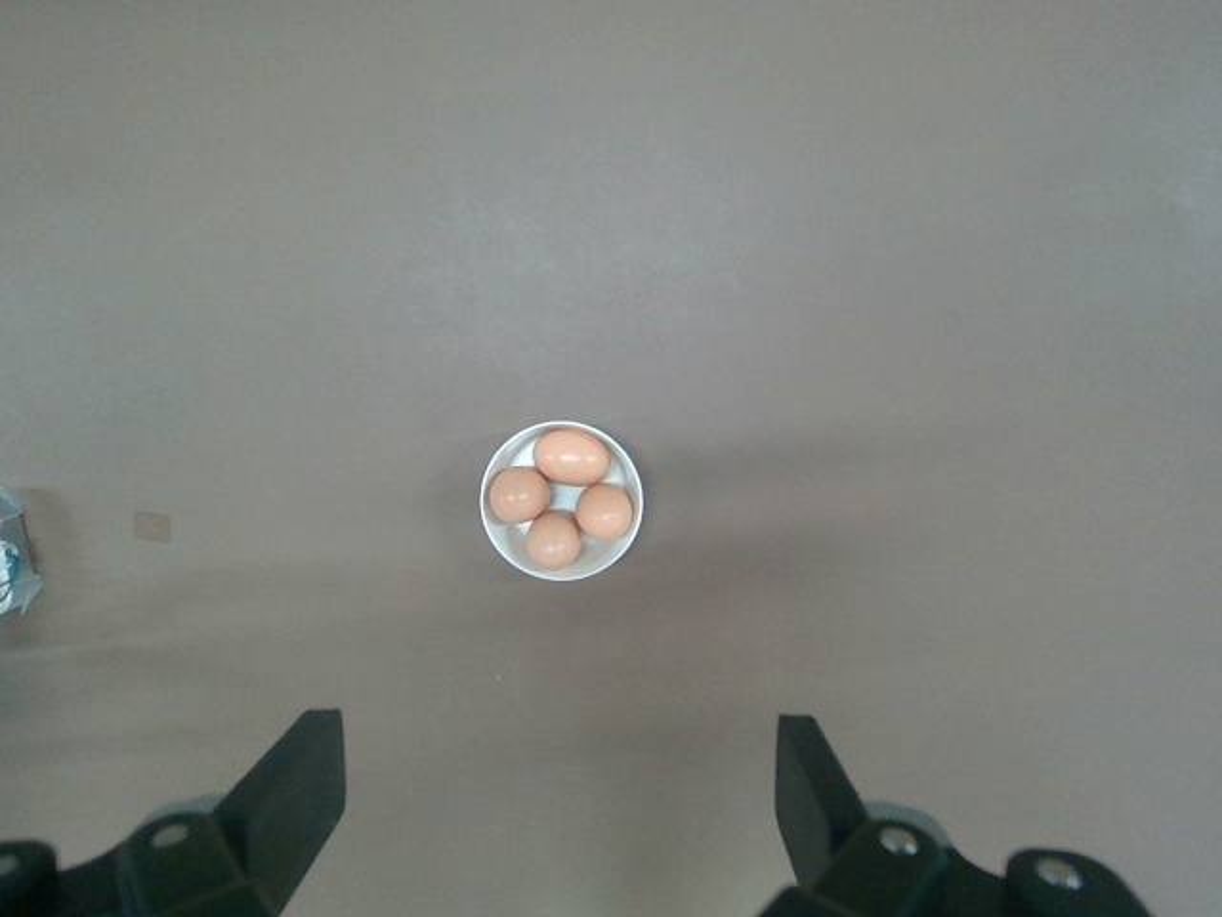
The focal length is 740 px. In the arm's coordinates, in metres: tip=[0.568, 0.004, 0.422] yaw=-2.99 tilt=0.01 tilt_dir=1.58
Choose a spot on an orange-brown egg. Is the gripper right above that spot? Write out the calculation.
Orange-brown egg: at (569, 457)
Going straight down, the gripper lands at: (596, 477)
Gap right in the picture ≈ -0.020 m
Gap up in the picture ≈ 0.016 m
Picture right, in the arm's axes = (cos(yaw), sin(yaw)) = (cos(-2.99), sin(-2.99)) = (-0.989, -0.151)
Picture up, in the arm's axes = (-sin(yaw), cos(yaw)) = (0.151, -0.989)
Move = gap right * picture right + gap up * picture up = -0.020 * (-0.989, -0.151) + 0.016 * (0.151, -0.989) = (0.022, -0.013) m
New position = tip + move = (0.568, 0.004) + (0.022, -0.013) = (0.590, -0.009) m
Length of the move = sqrt(0.022^2 + (-0.013)^2) = 0.026 m
Lined up (within 0.02 m)? 0.026 >= 0.02, so no
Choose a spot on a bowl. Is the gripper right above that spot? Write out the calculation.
Bowl: at (596, 554)
Going straight down, the gripper lands at: (596, 477)
Gap right in the picture ≈ -0.001 m
Gap up in the picture ≈ -0.059 m
Picture right, in the arm's axes = (cos(yaw), sin(yaw)) = (cos(-2.99), sin(-2.99)) = (-0.989, -0.151)
Picture up, in the arm's axes = (-sin(yaw), cos(yaw)) = (0.151, -0.989)
Move = gap right * picture right + gap up * picture up = -0.001 * (-0.989, -0.151) + (-0.059) * (0.151, -0.989) = (-0.008, 0.059) m
New position = tip + move = (0.568, 0.004) + (-0.008, 0.059) = (0.560, 0.063) m
Length of the move = sqrt((-0.008)^2 + 0.059^2) = 0.060 m
Lined up (within 0.02 m)? 0.060 >= 0.02, so no
